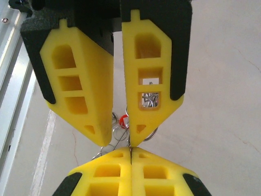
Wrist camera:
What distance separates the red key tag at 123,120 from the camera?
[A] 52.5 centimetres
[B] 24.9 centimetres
B
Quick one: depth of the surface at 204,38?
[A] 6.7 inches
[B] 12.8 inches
B
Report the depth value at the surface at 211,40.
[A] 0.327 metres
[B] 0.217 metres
A
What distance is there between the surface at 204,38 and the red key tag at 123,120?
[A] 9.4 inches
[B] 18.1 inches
A
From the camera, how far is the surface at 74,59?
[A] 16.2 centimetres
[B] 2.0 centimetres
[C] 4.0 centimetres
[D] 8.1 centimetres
D
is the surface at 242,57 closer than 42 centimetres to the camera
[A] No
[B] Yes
B
